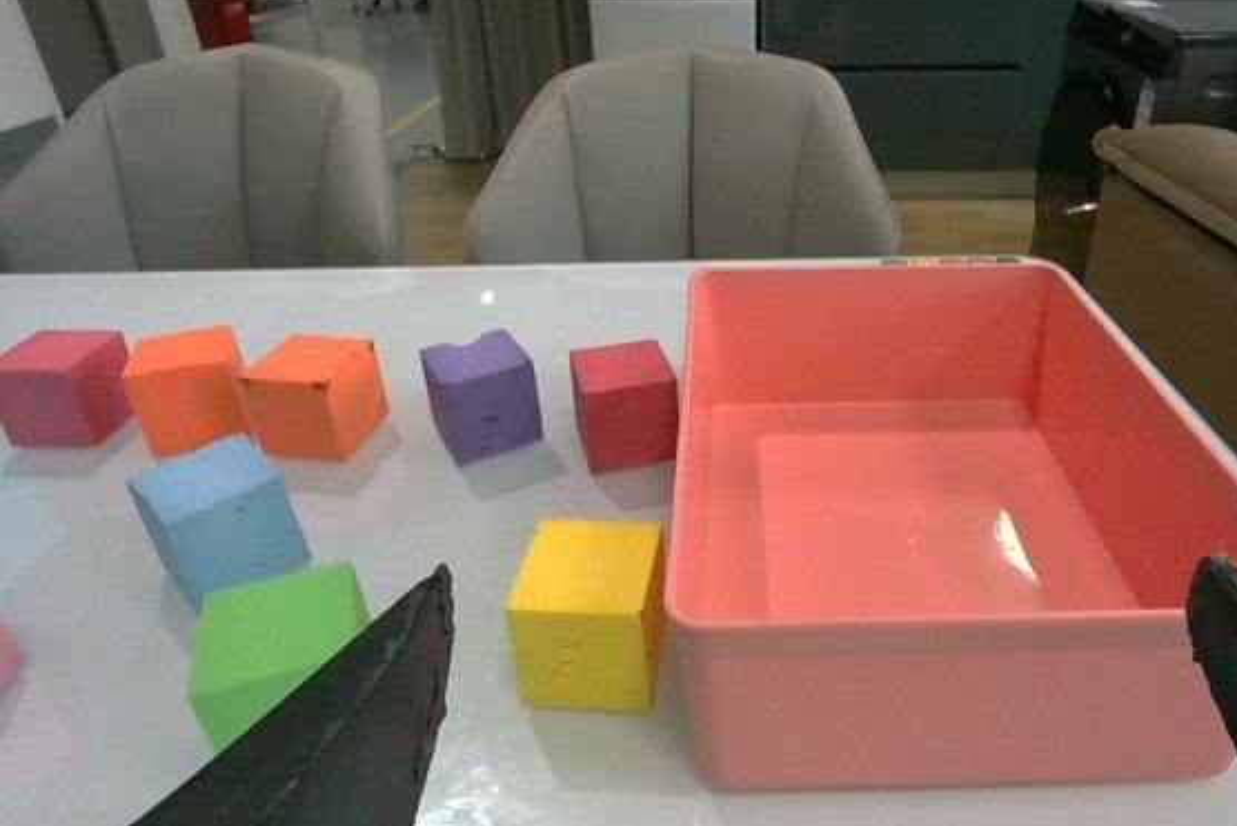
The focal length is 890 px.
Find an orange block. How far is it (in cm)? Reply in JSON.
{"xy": [314, 390], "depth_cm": 55.6}
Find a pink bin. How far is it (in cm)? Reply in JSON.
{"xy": [946, 506], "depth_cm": 53.3}
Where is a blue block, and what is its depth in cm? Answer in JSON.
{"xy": [214, 506], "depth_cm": 44.1}
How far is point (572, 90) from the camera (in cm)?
97.4
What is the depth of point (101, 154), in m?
1.03
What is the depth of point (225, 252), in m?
1.07
